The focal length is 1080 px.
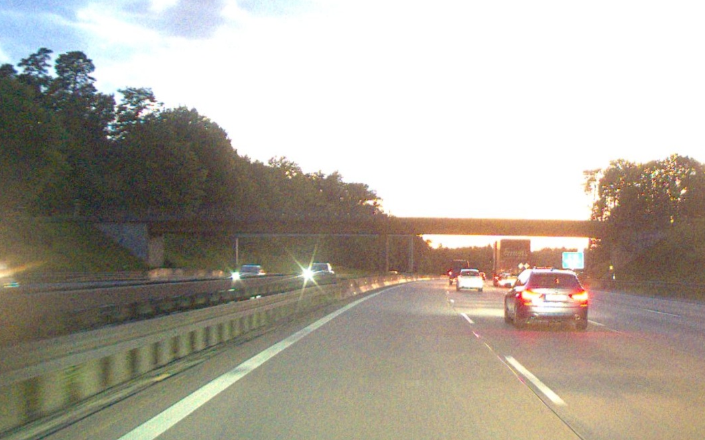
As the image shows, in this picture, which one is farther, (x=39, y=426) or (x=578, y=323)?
(x=578, y=323)

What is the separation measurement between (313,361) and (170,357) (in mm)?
2330

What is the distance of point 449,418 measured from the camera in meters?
10.6

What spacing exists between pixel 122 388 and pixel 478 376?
469 centimetres

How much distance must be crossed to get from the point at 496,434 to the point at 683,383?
5.47 metres

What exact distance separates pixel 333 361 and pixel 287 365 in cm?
102

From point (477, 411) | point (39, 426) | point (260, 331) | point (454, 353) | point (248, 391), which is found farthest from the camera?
point (260, 331)

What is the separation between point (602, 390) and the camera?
13.2 metres

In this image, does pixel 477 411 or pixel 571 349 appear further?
pixel 571 349

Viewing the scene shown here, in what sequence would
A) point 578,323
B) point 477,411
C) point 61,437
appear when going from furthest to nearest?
point 578,323, point 477,411, point 61,437

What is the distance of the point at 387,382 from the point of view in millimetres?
13690

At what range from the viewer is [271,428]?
32.4 ft

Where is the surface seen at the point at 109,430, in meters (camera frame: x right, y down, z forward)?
(-2.12, 1.77, 9.60)

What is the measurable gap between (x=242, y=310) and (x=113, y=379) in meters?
7.16

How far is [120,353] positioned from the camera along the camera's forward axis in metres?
14.3

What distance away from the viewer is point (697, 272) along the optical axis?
247ft

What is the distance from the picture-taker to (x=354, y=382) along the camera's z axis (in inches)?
538

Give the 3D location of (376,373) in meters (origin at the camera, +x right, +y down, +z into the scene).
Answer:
(0.33, 2.01, 14.82)

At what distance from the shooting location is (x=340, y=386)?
1323 cm

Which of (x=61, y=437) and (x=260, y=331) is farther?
(x=260, y=331)

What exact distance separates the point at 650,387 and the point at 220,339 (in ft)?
34.6

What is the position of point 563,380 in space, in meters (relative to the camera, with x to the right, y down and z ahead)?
(2.79, 2.03, 14.13)

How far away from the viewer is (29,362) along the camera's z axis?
982 cm
